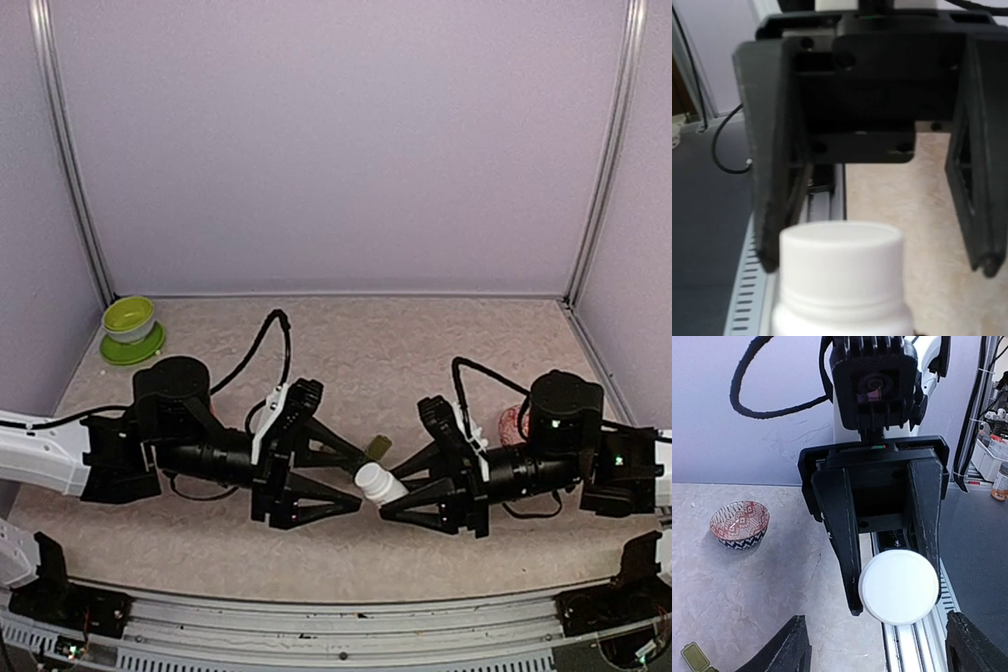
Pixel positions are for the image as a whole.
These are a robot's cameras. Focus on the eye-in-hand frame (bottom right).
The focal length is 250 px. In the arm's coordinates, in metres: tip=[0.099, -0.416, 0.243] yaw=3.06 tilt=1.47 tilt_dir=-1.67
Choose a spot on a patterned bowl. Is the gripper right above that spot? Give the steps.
Patterned bowl: pixel (739, 523)
Spot straight below the gripper: (877, 626)
Error right in the picture ≈ -0.252 m
Error up in the picture ≈ 0.310 m
Picture right, in the arm's axes = (cos(yaw), sin(yaw)) = (cos(3.06), sin(3.06)) = (-0.997, 0.082)
Picture up, in the arm's axes = (-sin(yaw), cos(yaw)) = (-0.082, -0.997)
Move = error right × picture right + error up × picture up = -0.252 × (-0.997, 0.082) + 0.310 × (-0.082, -0.997) = (0.226, -0.330) m
Target = tip + move = (0.099, -0.416) + (0.226, -0.330) = (0.325, -0.746) m
Distance to move = √(0.226² + (-0.330)²) = 0.400 m
Lined up (within 0.02 m)? 0.400 ≥ 0.02, so no
